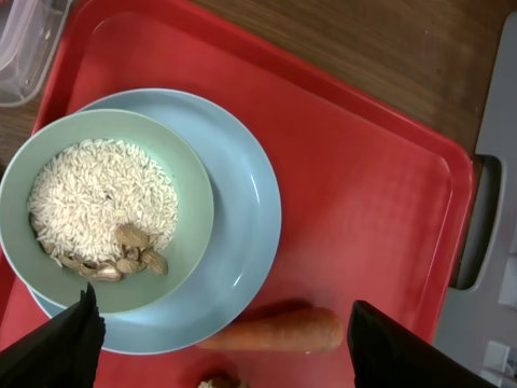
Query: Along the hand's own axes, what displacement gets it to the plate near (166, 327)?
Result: 1.7 in to the left / 5.2 in down / 4.8 in forward
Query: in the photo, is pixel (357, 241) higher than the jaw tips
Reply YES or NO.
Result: YES
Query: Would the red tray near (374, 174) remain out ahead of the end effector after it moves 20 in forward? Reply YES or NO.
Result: NO
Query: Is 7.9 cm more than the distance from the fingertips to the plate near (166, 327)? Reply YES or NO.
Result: NO
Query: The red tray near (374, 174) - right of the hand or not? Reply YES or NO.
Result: YES
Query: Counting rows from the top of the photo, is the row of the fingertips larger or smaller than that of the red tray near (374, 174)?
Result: Larger
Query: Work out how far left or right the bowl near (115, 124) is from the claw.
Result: 2.6 in to the left
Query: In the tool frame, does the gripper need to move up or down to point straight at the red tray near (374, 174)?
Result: Down
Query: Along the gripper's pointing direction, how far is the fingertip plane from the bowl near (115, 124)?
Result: About 5.6 in
